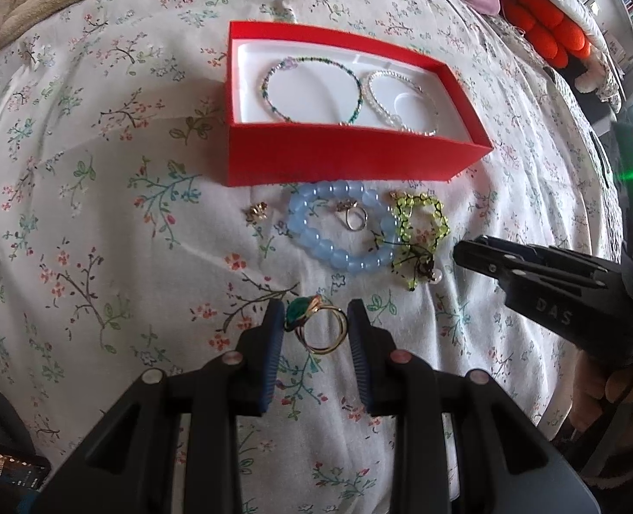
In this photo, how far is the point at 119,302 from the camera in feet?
0.384

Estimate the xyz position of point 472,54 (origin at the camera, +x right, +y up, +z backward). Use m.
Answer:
(0.250, 0.314, -0.275)

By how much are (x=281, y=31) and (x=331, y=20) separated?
139 millimetres

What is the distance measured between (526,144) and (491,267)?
288 mm

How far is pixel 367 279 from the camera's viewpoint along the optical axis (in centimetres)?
16.6

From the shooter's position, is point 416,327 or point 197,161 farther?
point 416,327

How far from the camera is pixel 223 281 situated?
0.447 feet

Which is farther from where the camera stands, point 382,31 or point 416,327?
point 382,31

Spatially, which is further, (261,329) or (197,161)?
(197,161)

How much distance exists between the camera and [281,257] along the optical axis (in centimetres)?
15.0

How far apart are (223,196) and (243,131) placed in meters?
0.051

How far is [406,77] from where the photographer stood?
6.68 inches

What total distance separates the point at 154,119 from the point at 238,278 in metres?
0.118

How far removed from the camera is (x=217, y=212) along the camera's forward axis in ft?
0.463

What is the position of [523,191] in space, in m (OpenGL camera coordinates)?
(0.246, 0.073, -0.239)

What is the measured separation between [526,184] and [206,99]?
352 mm

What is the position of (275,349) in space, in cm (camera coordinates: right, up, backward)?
(-1.5, -3.3, -9.1)

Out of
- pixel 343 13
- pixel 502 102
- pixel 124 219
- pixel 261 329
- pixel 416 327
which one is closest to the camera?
pixel 261 329

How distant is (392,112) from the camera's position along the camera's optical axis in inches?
6.18

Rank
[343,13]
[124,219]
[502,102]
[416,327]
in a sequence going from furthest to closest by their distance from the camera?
[502,102]
[343,13]
[416,327]
[124,219]

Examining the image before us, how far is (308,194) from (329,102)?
59mm

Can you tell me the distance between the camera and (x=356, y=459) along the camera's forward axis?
134mm

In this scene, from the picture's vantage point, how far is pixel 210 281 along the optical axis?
0.438ft
